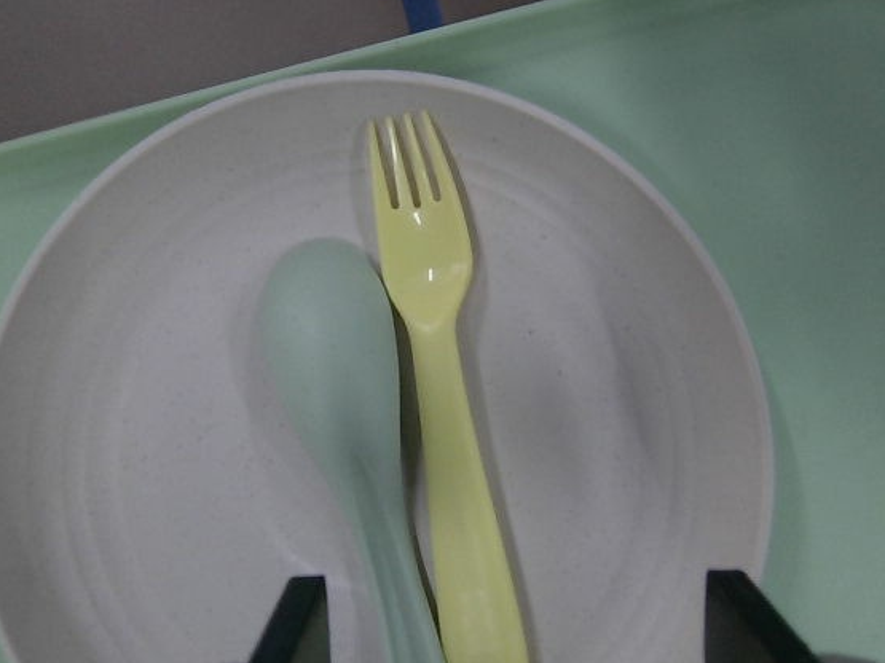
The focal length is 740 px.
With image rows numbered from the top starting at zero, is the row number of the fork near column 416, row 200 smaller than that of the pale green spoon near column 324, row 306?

Yes

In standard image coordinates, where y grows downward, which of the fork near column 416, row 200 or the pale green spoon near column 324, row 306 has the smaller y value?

The fork

